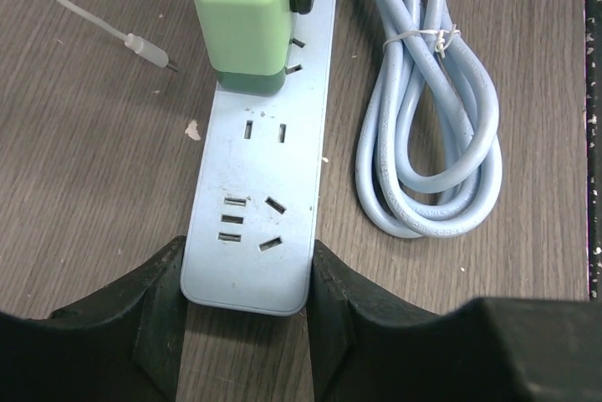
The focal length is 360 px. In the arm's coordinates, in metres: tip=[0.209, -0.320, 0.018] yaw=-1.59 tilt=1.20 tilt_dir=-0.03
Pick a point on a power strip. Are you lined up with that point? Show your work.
Power strip: at (245, 274)
Spot straight below the gripper: (245, 246)
Error right in the picture: about -0.001 m
Error up in the picture: about -0.015 m
Picture right, in the arm's axes = (cos(yaw), sin(yaw)) = (cos(-1.59), sin(-1.59)) = (-0.019, -1.000)
Picture up, in the arm's axes = (-sin(yaw), cos(yaw)) = (1.000, -0.019)
Move = error right * picture right + error up * picture up = -0.001 * (-0.019, -1.000) + (-0.015) * (1.000, -0.019) = (-0.015, 0.001) m
Goal = tip + move = (0.209, -0.320) + (-0.015, 0.001) = (0.194, -0.319) m
Length of the move = sqrt((-0.015)^2 + 0.001^2) = 0.015 m
Lined up (within 0.02 m)? 0.015 < 0.02, so yes
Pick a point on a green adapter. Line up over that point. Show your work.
Green adapter: at (247, 25)
Spot straight below the gripper: (245, 246)
Error right in the picture: about -0.001 m
Error up in the picture: about 0.052 m
Picture right, in the arm's axes = (cos(yaw), sin(yaw)) = (cos(-1.59), sin(-1.59)) = (-0.019, -1.000)
Picture up, in the arm's axes = (-sin(yaw), cos(yaw)) = (1.000, -0.019)
Move = error right * picture right + error up * picture up = -0.001 * (-0.019, -1.000) + 0.052 * (1.000, -0.019) = (0.052, 0.000) m
Goal = tip + move = (0.209, -0.320) + (0.052, 0.000) = (0.261, -0.320) m
Length of the move = sqrt(0.052^2 + 0.000^2) = 0.052 m
Lined up already (within 0.02 m)? 0.052 >= 0.02, so no
